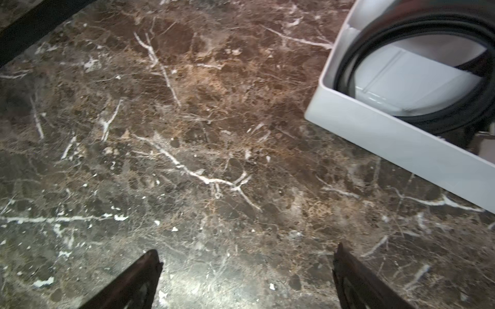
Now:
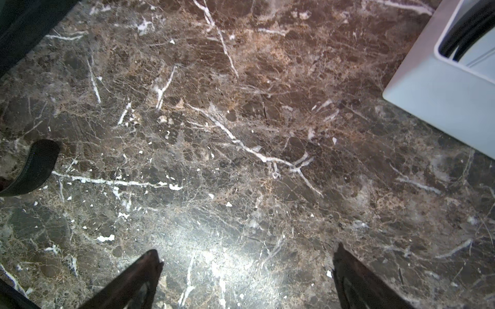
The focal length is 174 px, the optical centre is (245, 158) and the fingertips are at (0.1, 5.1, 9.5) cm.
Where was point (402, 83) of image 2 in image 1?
[311, 106]
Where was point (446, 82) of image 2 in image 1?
[336, 105]
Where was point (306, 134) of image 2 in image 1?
[244, 155]
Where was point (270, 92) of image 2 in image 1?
[210, 118]
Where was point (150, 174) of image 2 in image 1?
[94, 207]
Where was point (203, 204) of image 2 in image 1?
[149, 232]
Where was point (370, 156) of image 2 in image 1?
[299, 170]
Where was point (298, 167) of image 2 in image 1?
[238, 185]
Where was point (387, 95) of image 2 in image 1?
[307, 116]
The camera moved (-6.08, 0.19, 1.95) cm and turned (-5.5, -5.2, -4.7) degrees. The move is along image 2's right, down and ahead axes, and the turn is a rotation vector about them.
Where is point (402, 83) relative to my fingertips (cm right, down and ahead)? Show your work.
Match in image 1: (311, 106)
Lens distortion: small
Corrected for the turn = (311, 106) rotated by (5.5, 5.2, 4.7) degrees = (338, 91)
Parallax in x = 338 - 402 = -64 px
Pixels from centre = 338 - 245 = 93 px
Depth = (focal length * move right - pixels from centre * move ahead) / parallax = (174 * (-6.08) - 93 * 1.95) / (-64) = (-1057.92 - 181.35) / (-64) = -1239.27 / (-64) = 19.4 cm
Right of the camera: about 17.6 cm
Down from the camera: about -7.8 cm
From the fingertips = (right, down, depth) - fingertips = (17.6, -7.8, 19.4) - (0.1, 5.1, 9.5) = (17.5, -12.9, 9.9) cm
Would closing now pinch that exact spot? no
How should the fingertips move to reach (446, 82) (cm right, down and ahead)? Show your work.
Match in image 1: (336, 105)
Lens distortion: small
Corrected for the turn = (336, 105) rotated by (5.5, 5.2, 4.7) degrees = (366, 92)
Parallax in x = 366 - 446 = -80 px
Pixels from centre = 366 - 245 = 121 px
Depth = (focal length * move right - pixels from centre * move ahead) / parallax = (174 * (-6.08) - 121 * 1.95) / (-80) = (-1057.92 - 235.95) / (-80) = -1293.87 / (-80) = 16.2 cm
Right of the camera: about 18.8 cm
Down from the camera: about -6.7 cm
From the fingertips = (right, down, depth) - fingertips = (18.8, -6.7, 16.2) - (0.1, 5.1, 9.5) = (18.7, -11.8, 6.7) cm
Would closing now pinch that exact spot? no
